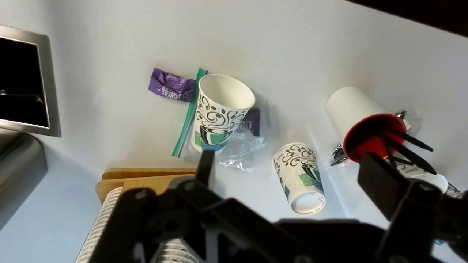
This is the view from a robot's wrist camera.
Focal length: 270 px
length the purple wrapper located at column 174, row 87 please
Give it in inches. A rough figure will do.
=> 3 inches
